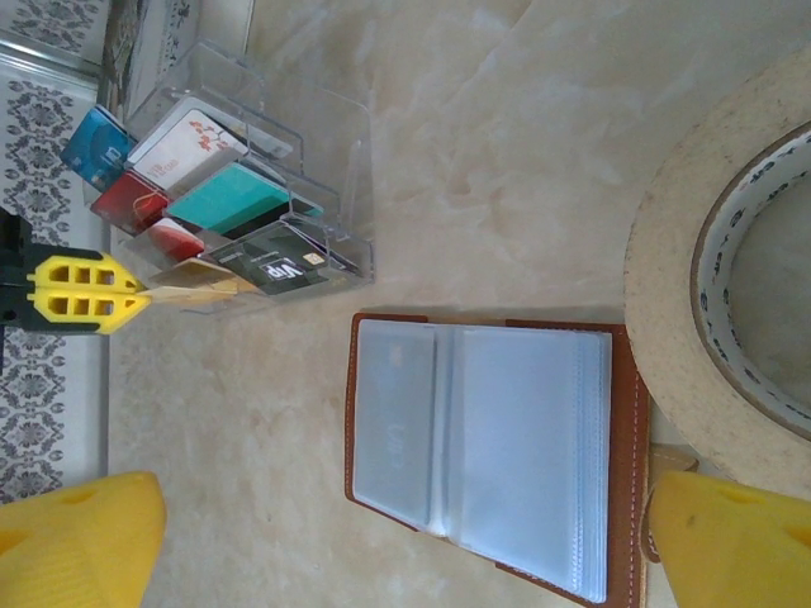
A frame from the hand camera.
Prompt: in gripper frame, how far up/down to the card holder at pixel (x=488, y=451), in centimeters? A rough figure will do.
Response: Down 7 cm.

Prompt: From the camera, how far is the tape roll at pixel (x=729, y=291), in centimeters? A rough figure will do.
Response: About 16 cm.

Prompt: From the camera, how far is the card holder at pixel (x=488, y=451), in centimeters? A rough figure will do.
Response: About 20 cm.

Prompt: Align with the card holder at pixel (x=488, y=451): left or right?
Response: Right.

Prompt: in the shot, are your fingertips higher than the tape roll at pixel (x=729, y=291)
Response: No.

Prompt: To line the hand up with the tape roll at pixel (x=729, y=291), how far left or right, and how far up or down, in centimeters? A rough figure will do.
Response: Right 10 cm, then up 1 cm.

